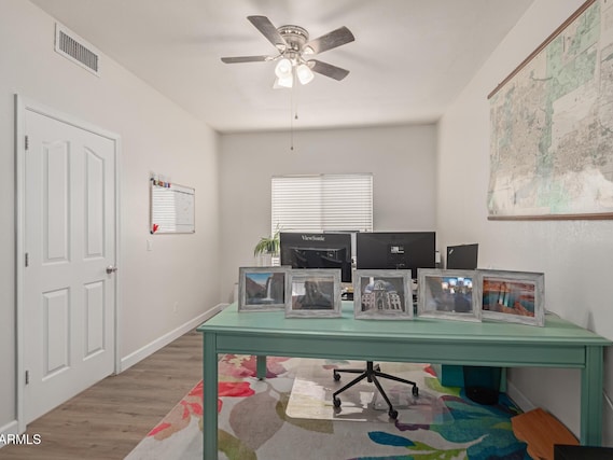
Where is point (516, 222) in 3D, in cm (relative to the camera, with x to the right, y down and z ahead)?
(143, -5, 235)

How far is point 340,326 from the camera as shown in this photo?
5.57 ft

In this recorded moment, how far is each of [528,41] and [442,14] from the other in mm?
581

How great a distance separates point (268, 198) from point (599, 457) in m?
4.47

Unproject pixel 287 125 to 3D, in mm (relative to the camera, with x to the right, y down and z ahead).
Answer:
(-269, -1464, 4842)

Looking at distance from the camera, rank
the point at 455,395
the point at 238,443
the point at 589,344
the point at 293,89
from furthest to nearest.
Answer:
1. the point at 293,89
2. the point at 455,395
3. the point at 238,443
4. the point at 589,344

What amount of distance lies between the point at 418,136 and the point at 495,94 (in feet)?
7.18

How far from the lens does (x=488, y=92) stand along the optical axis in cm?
290

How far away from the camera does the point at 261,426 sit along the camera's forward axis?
2.20m

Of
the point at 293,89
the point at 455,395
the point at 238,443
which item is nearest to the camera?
the point at 238,443

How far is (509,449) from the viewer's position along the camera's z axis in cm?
193

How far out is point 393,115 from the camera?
446 centimetres

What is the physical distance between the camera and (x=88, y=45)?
8.85ft

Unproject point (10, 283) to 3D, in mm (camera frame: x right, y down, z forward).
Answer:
(-1797, 326, 2113)

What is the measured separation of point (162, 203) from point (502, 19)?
3391 millimetres

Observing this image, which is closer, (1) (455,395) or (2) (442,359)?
(2) (442,359)

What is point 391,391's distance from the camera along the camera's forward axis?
265cm

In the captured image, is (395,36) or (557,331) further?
(395,36)

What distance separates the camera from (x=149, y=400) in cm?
257

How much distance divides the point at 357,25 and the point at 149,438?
3.02 metres

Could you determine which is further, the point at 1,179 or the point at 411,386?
the point at 411,386

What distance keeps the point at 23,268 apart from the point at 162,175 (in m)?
1.77

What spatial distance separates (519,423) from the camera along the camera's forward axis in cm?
208
